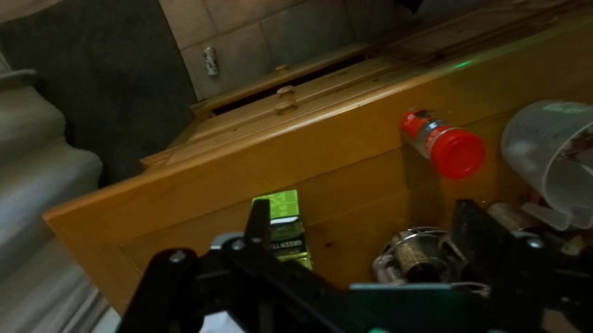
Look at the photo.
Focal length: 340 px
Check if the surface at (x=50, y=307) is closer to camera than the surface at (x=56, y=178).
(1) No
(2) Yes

(2)

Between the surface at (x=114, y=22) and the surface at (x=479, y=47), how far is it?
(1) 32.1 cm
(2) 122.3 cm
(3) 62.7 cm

(2)

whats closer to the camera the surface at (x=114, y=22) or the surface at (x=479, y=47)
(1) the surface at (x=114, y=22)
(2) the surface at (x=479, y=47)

(2)

